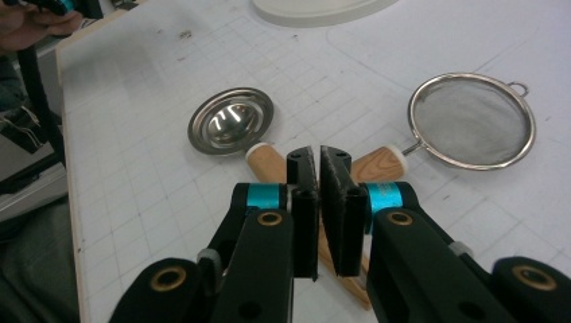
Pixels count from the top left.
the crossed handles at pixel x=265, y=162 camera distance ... 19.5 cm.
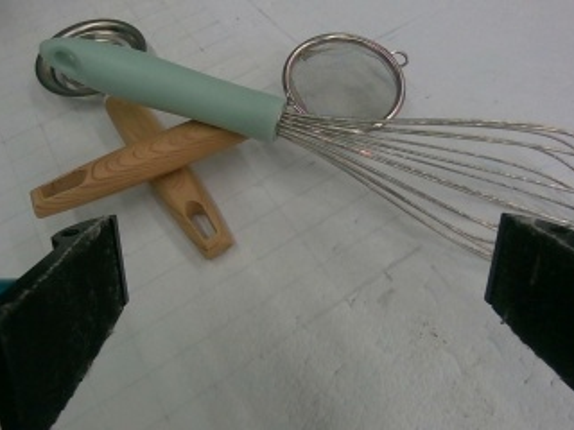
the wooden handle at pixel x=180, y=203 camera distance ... 19.4 cm.
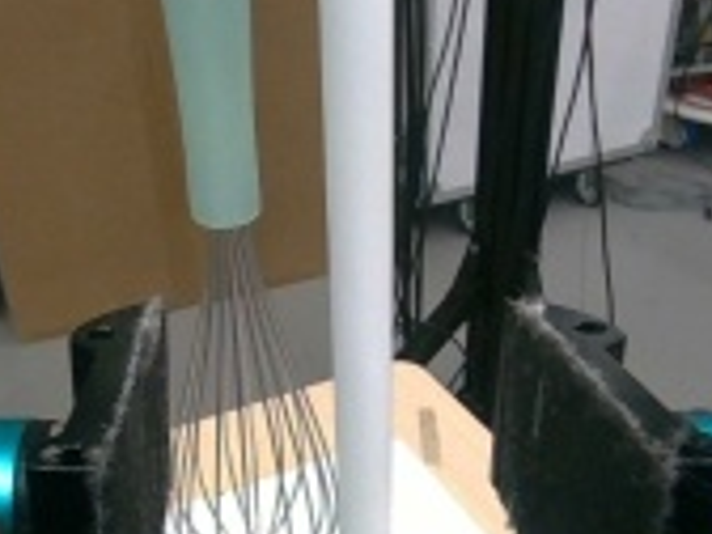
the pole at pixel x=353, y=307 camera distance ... 27.5 cm.
